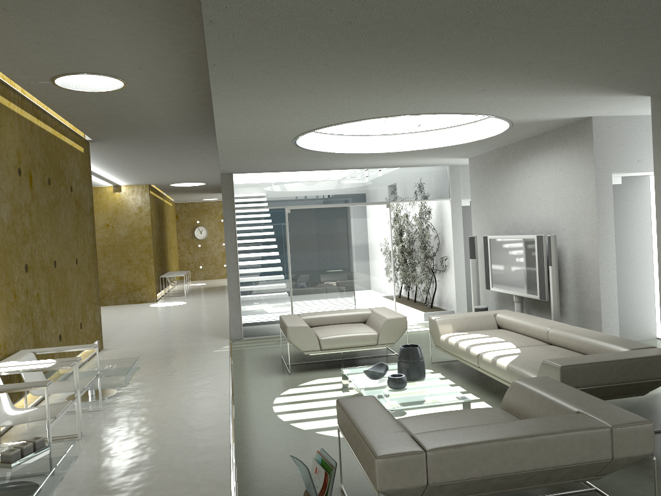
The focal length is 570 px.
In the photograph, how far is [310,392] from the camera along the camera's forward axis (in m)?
5.93

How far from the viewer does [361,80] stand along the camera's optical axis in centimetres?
407

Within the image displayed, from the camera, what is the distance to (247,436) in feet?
15.4

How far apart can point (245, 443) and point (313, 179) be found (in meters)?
5.67

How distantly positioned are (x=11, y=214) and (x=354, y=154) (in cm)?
426

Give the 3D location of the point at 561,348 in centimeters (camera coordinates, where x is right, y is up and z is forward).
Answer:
(218, -95, 539)

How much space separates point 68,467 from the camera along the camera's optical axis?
3.77m

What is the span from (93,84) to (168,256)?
46.6 feet

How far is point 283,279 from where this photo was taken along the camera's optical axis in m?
9.46

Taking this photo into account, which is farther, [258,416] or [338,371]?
[338,371]

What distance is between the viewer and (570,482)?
9.96ft

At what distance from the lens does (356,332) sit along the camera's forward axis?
690cm

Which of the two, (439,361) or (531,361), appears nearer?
(531,361)

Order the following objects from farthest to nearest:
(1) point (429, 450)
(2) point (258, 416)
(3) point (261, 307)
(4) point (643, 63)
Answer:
(3) point (261, 307), (2) point (258, 416), (4) point (643, 63), (1) point (429, 450)

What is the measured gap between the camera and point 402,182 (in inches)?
386

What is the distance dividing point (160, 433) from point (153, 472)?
2.78 ft

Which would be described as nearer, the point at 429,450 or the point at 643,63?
the point at 429,450

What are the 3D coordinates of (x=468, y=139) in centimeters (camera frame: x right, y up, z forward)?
(177, 138, 732)

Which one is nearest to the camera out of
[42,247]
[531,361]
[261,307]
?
[531,361]

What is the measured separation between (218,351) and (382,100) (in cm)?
505

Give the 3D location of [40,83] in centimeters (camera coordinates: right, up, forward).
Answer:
(-291, 165, 575)

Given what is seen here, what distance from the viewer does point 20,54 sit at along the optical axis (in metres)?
4.87

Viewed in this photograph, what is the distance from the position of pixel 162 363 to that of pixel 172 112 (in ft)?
11.0
